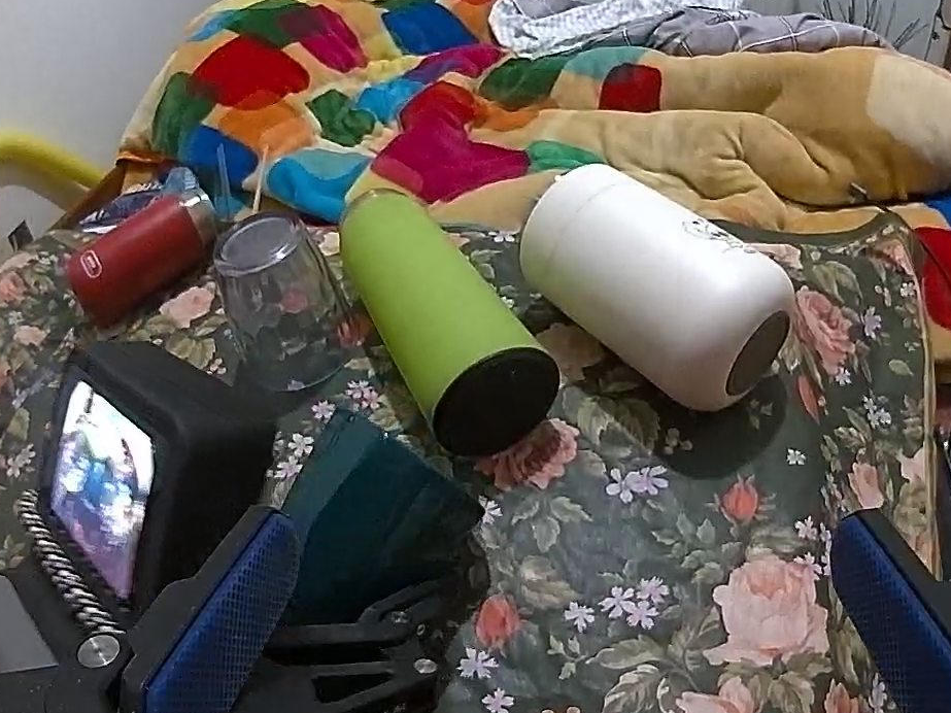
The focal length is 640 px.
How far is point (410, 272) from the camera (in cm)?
32.2
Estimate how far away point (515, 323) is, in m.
0.296
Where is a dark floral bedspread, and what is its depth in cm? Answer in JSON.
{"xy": [681, 584], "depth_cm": 26.0}
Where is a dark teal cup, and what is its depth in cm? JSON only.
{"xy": [371, 522], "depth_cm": 21.6}
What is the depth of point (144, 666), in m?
0.068
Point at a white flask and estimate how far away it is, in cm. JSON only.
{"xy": [661, 285], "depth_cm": 28.7}
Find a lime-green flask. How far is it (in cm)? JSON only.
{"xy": [444, 316], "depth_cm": 29.6}
